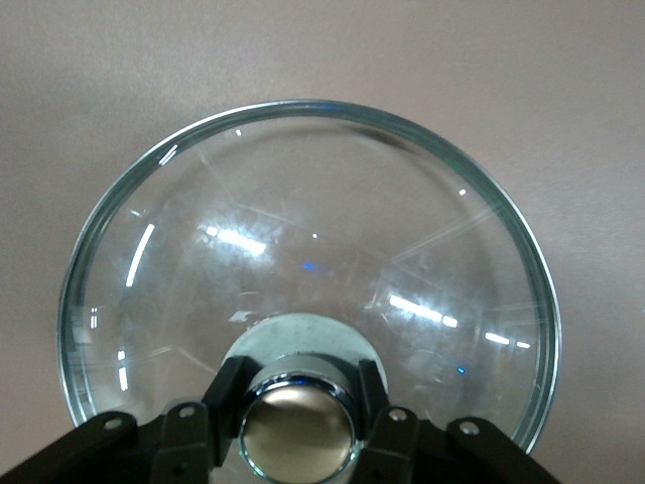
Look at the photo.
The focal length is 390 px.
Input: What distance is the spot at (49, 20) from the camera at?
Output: 19.5 centimeters
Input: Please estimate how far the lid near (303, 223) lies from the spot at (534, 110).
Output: 13.1 centimeters
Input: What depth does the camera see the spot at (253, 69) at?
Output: 19.6 centimeters
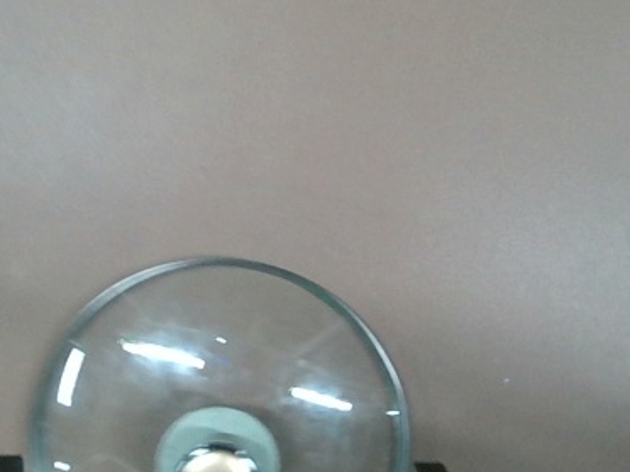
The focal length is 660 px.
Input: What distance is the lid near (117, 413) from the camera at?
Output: 40.3 centimeters
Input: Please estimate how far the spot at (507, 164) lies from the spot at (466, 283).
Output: 8.0 centimeters
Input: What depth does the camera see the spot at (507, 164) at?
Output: 43.2 centimeters
